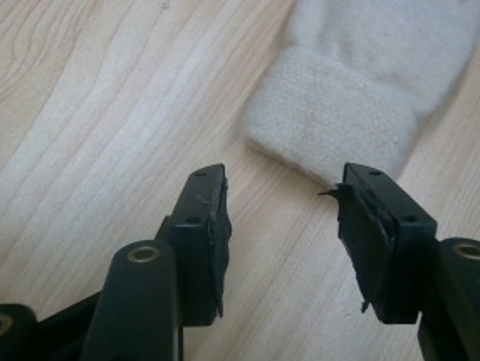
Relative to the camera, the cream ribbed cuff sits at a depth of 15.9 centimeters.
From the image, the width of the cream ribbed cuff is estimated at 7.2 centimeters.
